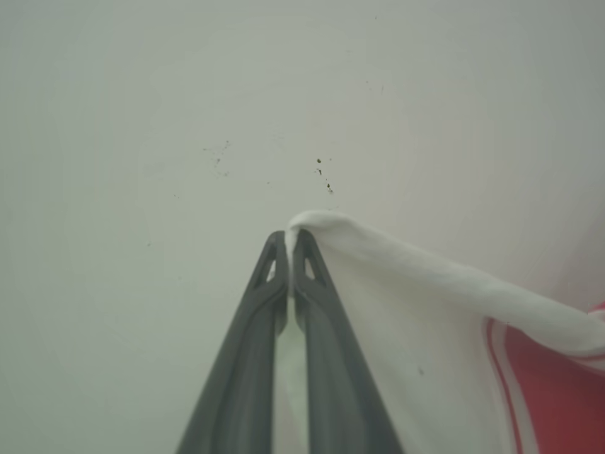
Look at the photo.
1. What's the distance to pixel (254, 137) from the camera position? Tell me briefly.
The distance from the camera to pixel (254, 137) is 286mm.
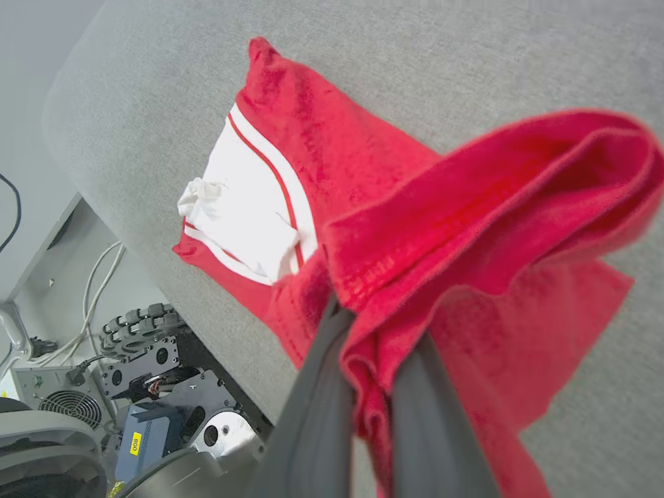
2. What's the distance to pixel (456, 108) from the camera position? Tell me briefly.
The distance from the camera to pixel (456, 108) is 204mm.
